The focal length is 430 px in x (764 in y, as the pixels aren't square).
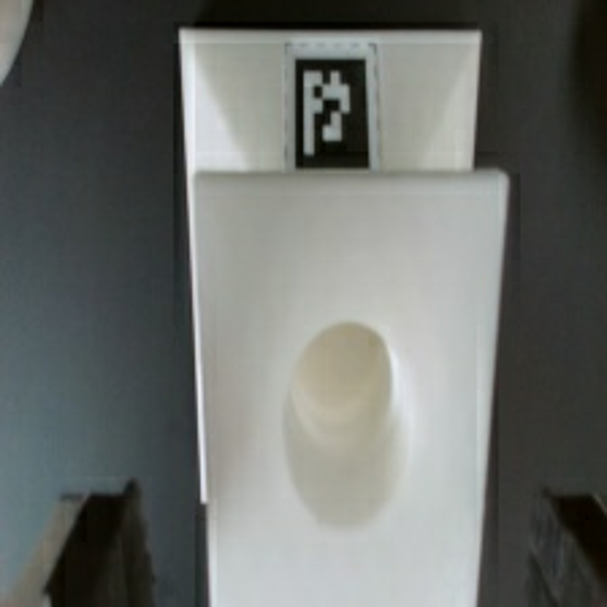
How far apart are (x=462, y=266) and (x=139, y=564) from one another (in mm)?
67

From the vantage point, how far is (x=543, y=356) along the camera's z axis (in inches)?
5.90

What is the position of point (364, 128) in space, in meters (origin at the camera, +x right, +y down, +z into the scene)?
(0.015, -0.026, 0.115)

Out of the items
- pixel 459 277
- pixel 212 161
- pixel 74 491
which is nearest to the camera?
pixel 459 277

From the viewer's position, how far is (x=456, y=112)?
131 mm

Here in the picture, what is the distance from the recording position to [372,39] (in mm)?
126

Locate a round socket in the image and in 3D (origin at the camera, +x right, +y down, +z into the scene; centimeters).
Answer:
(348, 413), at (1.0, 1.5, 10.2)

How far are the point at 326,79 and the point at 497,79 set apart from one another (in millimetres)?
57

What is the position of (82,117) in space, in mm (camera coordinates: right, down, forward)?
(-70, -32, 133)

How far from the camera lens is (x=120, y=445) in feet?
0.499

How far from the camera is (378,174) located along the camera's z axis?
75mm

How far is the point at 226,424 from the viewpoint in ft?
0.265

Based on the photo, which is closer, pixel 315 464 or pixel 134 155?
pixel 315 464

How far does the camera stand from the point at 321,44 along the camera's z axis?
12.0 cm

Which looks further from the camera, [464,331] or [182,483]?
[182,483]

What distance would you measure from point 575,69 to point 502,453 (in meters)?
0.076

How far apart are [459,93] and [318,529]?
8.8cm

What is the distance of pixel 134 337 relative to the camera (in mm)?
146
